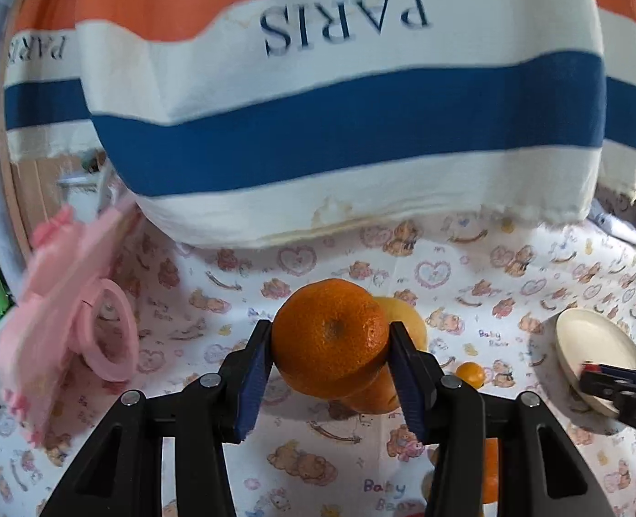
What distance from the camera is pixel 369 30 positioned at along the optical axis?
144 millimetres

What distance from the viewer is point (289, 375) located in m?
0.10

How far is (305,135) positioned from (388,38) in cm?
9.4

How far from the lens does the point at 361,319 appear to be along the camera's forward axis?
0.324 ft

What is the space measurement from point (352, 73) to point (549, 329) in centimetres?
37.7

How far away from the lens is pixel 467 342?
267 mm

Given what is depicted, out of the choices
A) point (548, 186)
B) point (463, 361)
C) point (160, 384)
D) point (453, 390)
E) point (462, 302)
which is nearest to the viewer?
point (453, 390)

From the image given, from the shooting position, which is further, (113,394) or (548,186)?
(113,394)

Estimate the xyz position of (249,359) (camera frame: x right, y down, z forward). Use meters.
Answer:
(-0.023, 0.033, 0.087)

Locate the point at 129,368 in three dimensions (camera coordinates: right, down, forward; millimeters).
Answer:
(-180, 105, 209)

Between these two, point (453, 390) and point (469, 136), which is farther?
point (469, 136)

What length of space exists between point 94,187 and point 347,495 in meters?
0.44

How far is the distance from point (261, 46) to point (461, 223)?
0.714 feet

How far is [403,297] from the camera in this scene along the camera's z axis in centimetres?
27.6

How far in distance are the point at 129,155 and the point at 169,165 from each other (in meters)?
0.03

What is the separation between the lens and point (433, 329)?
0.931 feet

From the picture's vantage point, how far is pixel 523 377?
0.21 meters

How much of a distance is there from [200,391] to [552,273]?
1.106ft

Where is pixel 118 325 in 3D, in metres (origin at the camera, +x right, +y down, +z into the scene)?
(-0.209, 0.071, 0.234)

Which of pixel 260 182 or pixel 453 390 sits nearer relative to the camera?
pixel 453 390

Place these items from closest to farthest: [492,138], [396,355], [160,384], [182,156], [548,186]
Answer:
[396,355], [548,186], [492,138], [182,156], [160,384]

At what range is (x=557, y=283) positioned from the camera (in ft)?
0.79

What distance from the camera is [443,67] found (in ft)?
0.47
